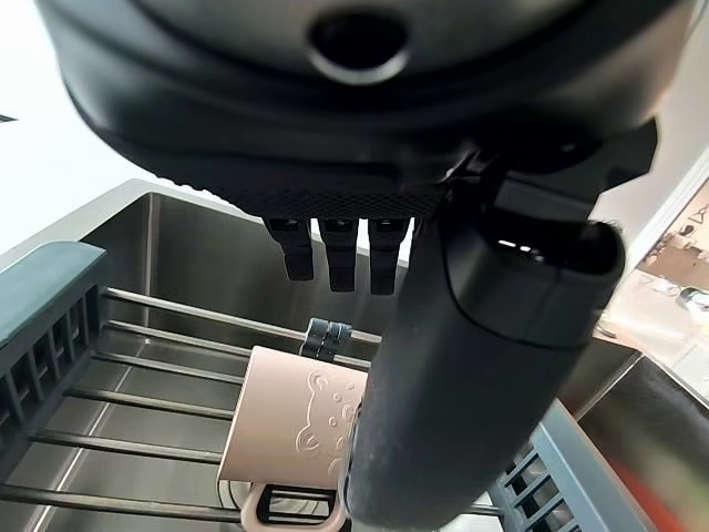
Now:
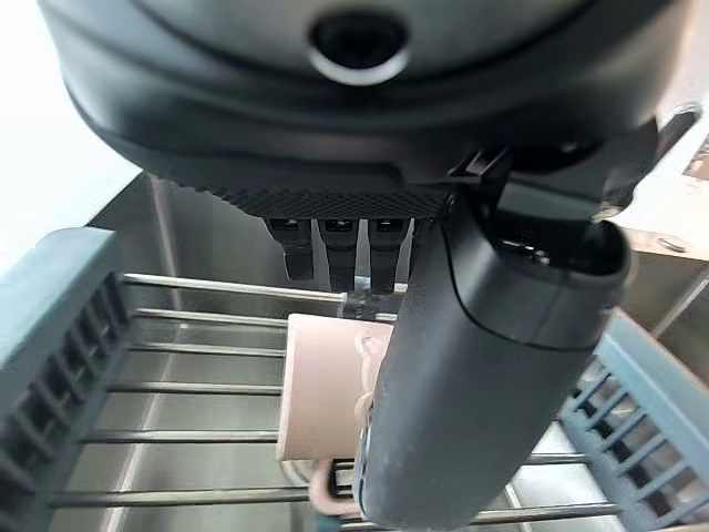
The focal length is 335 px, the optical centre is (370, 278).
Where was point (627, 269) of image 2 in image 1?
on the gripper
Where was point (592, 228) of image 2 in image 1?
on the gripper
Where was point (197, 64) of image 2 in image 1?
on the gripper
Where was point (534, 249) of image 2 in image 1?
on the gripper
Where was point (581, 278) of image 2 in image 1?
on the gripper
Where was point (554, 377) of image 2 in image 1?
on the gripper
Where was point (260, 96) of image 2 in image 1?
on the gripper
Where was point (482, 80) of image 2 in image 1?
on the gripper
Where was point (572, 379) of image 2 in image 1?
on the gripper
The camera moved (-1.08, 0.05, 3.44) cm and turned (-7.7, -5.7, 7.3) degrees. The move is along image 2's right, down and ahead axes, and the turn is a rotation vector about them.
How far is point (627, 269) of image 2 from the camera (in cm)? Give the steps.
Same point in image 1: it moves with the camera, so can't triangulate
Estimated depth ≈ 5.8 cm
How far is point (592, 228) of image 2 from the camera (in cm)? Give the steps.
Same point in image 1: it moves with the camera, so can't triangulate
Estimated depth ≈ 6.3 cm
